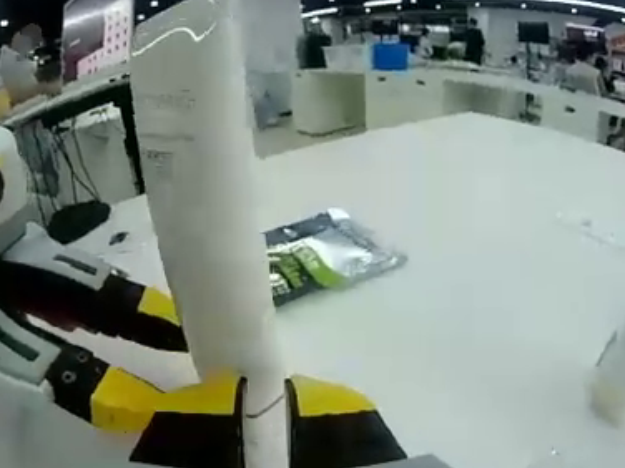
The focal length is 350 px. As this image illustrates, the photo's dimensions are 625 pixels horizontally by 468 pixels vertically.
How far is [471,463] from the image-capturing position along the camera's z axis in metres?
0.138

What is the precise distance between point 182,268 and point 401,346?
16.6 centimetres

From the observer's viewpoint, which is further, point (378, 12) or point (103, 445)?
point (378, 12)

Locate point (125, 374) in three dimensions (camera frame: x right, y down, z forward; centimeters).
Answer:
(-7.6, 6.0, 12.4)

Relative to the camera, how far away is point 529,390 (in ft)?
0.558

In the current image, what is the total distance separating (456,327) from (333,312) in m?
0.090

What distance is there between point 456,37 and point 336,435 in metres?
5.916

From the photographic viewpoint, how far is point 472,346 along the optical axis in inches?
8.28

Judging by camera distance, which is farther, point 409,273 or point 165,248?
point 409,273

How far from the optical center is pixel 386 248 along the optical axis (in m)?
0.324

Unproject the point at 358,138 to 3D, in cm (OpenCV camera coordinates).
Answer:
(9.4, -19.0, 68.3)

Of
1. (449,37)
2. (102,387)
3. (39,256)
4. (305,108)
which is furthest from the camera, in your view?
(449,37)

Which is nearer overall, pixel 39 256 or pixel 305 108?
pixel 39 256

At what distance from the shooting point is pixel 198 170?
0.276 feet

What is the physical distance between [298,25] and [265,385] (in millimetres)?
5316

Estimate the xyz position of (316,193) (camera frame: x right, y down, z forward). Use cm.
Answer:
(0.6, -5.2, 44.6)

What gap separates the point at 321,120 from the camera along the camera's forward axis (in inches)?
144.78

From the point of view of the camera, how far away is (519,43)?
13.645 feet

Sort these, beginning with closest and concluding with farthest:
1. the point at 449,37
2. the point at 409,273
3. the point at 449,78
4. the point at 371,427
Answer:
the point at 371,427 < the point at 409,273 < the point at 449,78 < the point at 449,37

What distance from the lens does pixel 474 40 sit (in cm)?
444.6

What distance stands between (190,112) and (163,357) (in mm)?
192

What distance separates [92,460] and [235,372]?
0.401 feet

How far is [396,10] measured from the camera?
200.16 inches
